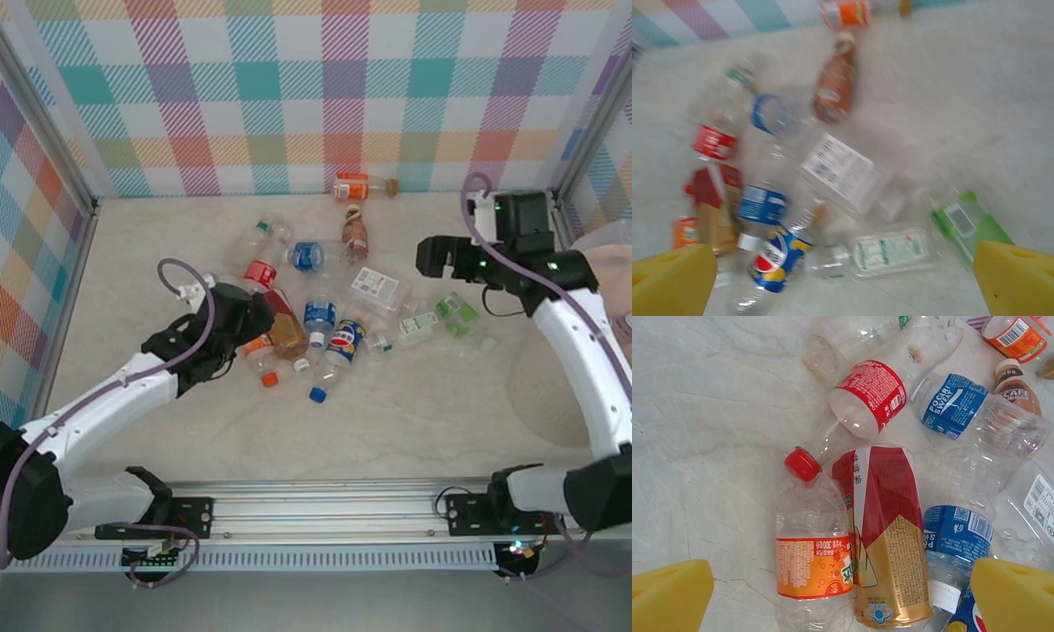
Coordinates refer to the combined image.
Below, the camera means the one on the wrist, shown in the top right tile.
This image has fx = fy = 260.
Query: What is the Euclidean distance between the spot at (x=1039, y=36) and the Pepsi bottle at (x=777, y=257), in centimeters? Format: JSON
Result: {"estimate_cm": 48.1}
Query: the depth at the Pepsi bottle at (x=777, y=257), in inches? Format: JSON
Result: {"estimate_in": 12.9}
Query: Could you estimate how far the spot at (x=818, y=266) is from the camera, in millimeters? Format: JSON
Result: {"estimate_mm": 326}
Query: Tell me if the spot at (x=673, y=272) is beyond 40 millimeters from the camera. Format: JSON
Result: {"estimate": true}
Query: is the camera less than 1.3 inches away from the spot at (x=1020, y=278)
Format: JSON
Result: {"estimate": false}
